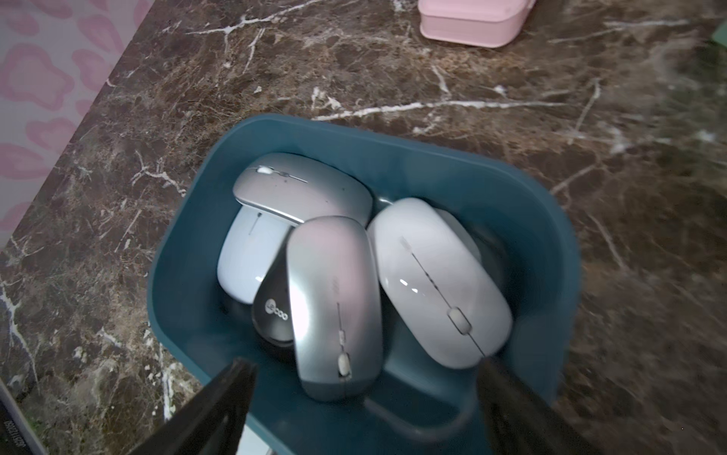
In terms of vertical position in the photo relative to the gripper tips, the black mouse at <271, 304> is further up.
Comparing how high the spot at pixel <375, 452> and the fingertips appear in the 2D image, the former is lower.
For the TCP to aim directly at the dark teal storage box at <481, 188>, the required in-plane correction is 2.7 inches right and 1.6 inches up.
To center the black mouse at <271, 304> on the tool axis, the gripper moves 2.6 inches left and 1.6 inches down.
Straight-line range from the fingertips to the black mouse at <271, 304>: 4.4 inches.
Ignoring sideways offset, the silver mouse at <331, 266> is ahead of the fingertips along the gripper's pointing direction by 2.8 inches.
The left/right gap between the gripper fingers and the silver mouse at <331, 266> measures 0.8 inches left.
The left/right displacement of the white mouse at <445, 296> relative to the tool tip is 2.0 inches right.
